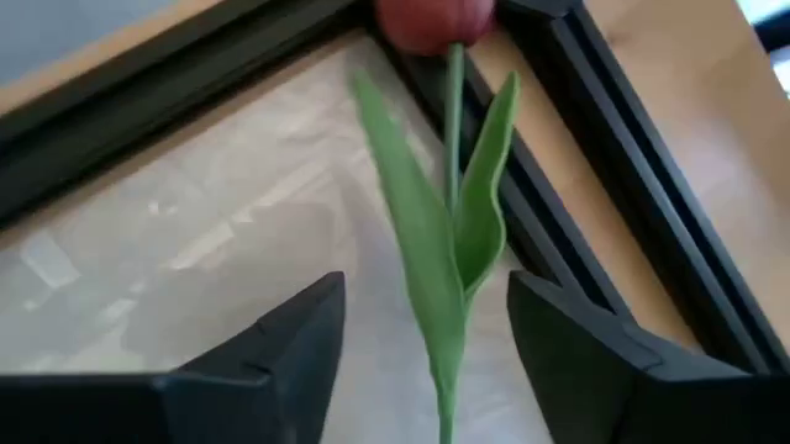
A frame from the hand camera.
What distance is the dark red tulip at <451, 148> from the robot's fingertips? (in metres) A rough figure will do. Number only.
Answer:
0.05
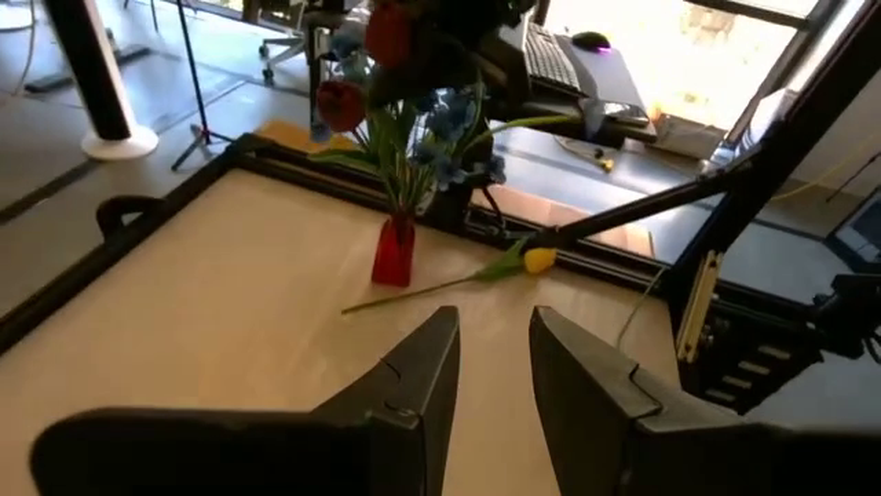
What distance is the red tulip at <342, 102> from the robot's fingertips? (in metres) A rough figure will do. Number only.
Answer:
0.28
